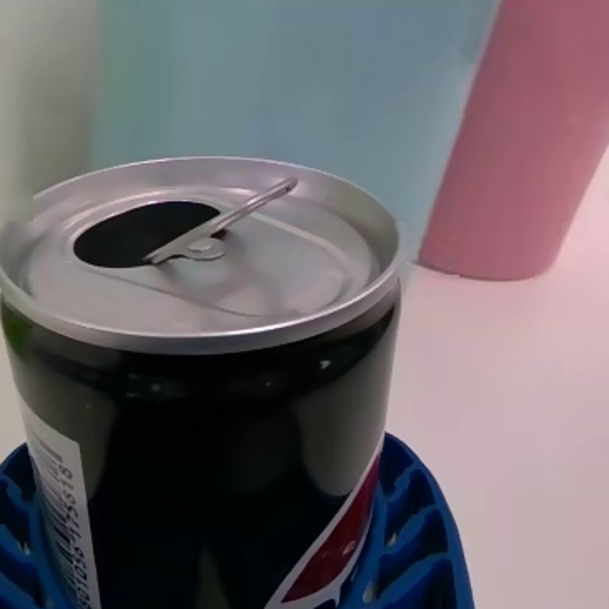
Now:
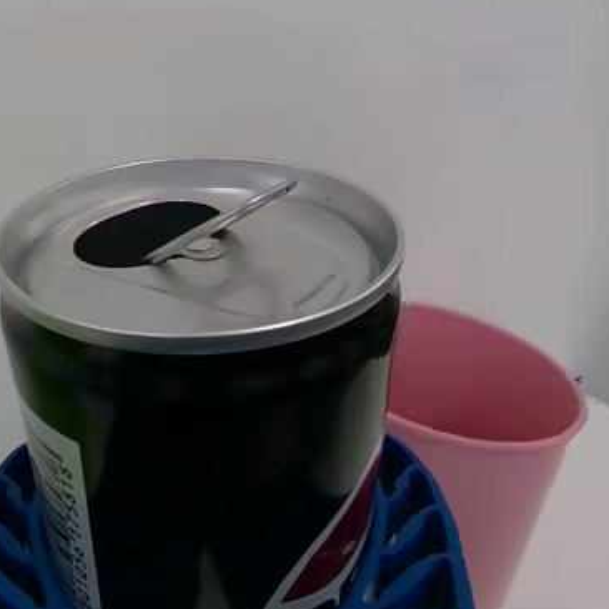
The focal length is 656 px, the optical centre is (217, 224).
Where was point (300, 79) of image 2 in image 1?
out of view
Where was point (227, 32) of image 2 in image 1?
out of view
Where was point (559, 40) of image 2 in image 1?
out of view
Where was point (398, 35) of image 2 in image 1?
out of view
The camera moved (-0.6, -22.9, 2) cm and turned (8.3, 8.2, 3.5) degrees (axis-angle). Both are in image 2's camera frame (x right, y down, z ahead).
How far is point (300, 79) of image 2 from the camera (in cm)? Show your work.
Same point in image 1: out of view, so can't triangulate
Depth by eye ≈ 35.5 cm
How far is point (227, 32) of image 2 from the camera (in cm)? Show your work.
Same point in image 1: out of view, so can't triangulate
Depth by eye ≈ 31.6 cm
